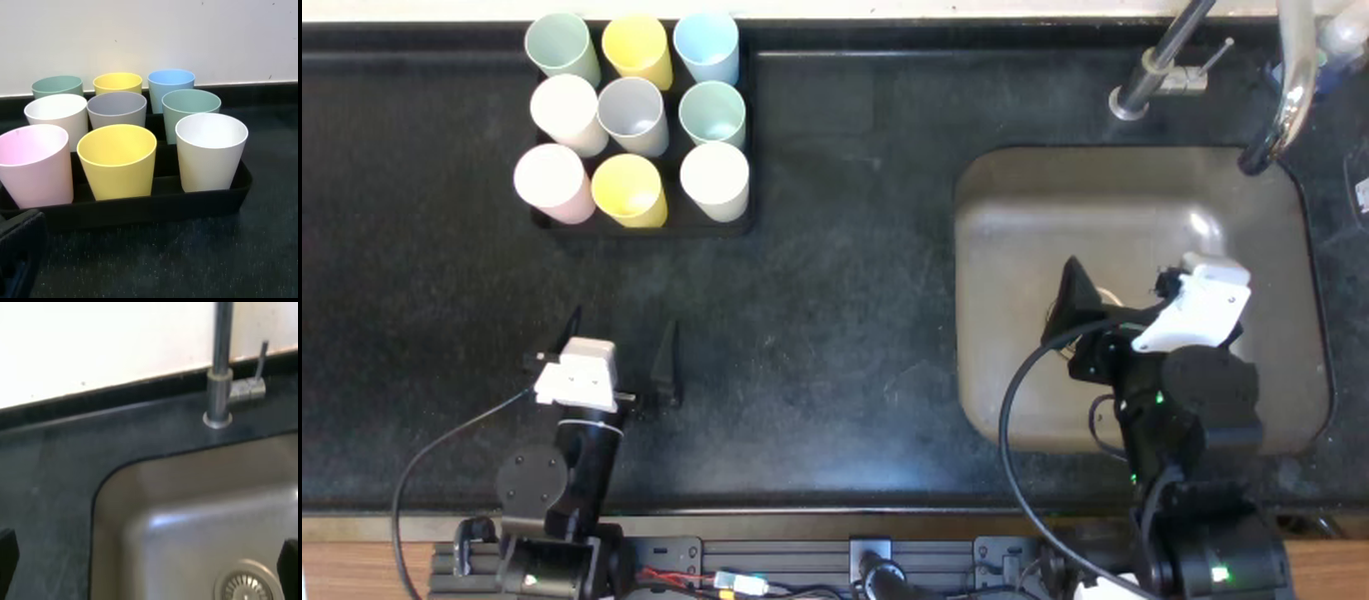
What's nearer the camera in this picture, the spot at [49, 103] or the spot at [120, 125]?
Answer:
The spot at [120, 125] is nearer.
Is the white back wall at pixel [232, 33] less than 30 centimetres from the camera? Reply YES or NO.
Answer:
NO
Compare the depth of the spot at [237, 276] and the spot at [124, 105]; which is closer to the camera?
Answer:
The spot at [237, 276] sits closer.
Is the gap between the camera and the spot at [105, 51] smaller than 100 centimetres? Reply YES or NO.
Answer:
YES
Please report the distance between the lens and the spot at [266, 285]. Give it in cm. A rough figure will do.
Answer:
Somewhere near 22 centimetres.
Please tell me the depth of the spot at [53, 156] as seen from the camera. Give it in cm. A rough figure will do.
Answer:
I'd estimate 25 centimetres.
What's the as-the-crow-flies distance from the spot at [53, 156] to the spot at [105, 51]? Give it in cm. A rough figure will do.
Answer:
roughly 26 centimetres
